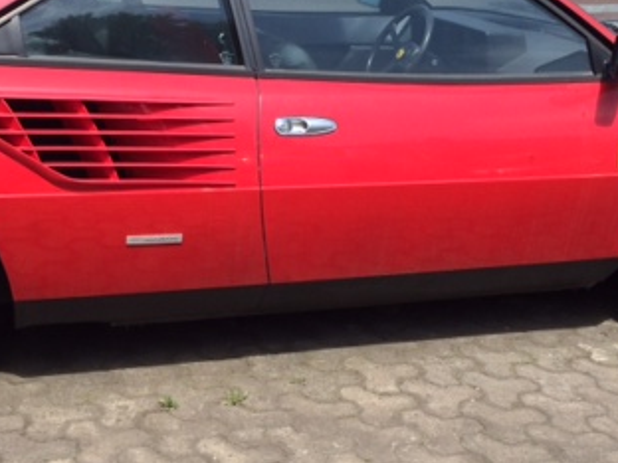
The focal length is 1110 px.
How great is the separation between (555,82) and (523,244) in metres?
0.54

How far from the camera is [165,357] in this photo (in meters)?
3.74

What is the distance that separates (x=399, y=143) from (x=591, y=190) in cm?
74

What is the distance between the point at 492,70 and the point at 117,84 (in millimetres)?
1273

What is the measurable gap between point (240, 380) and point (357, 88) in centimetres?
101

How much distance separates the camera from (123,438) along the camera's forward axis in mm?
3191

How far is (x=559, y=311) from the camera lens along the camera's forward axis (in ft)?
14.3

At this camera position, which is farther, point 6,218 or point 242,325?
point 242,325

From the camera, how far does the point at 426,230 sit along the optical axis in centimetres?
361

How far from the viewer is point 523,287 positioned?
155 inches

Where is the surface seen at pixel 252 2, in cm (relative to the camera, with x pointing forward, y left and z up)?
(344, 18, 70)

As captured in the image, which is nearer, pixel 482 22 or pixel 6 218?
pixel 6 218

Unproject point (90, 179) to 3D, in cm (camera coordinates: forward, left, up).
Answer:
(316, 63, 15)

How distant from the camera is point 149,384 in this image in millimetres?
3526

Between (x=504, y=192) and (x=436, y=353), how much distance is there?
63 cm

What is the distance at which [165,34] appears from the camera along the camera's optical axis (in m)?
3.33

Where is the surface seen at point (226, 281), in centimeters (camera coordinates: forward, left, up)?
(344, 26, -16)

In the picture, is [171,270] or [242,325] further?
[242,325]

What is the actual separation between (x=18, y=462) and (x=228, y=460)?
1.94 feet

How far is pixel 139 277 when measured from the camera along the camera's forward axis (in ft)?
10.9

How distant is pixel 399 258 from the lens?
3.63m
